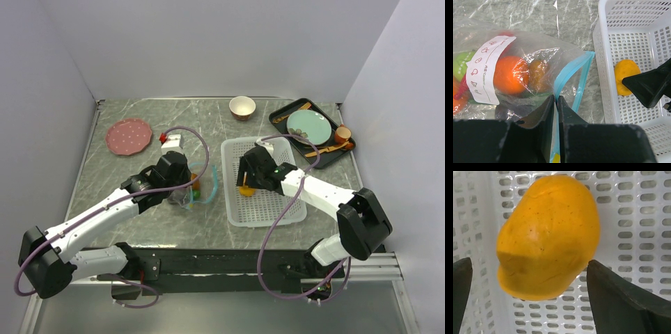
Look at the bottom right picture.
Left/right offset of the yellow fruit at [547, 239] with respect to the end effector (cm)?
Right 1.2 centimetres
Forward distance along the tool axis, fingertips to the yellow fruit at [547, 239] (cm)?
Approx. 1.3 centimetres
